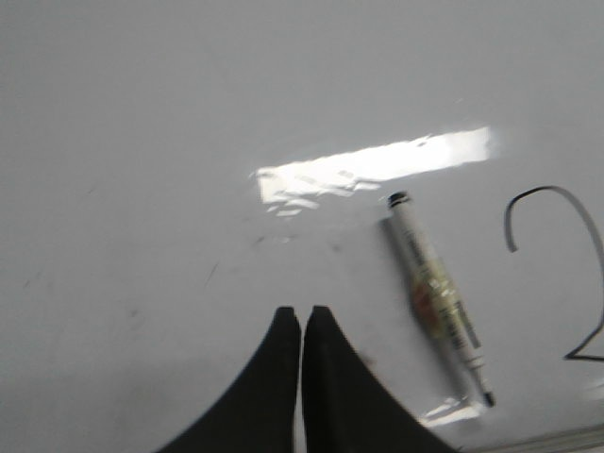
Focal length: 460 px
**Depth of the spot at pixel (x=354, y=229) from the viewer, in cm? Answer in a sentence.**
From where the picture was taken, the spot at pixel (x=354, y=229) is about 31.3 cm away.

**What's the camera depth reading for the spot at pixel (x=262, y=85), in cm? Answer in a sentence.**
The distance between the camera and the spot at pixel (x=262, y=85) comes out to 35.4 cm.

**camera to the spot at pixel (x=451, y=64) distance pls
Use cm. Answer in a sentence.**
The spot at pixel (x=451, y=64) has a depth from the camera of 37.3 cm.

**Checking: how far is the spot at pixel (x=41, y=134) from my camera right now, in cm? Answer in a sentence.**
The spot at pixel (x=41, y=134) is at a depth of 32.6 cm.

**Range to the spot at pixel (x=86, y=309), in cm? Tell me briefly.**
The depth of the spot at pixel (x=86, y=309) is 28.4 cm.

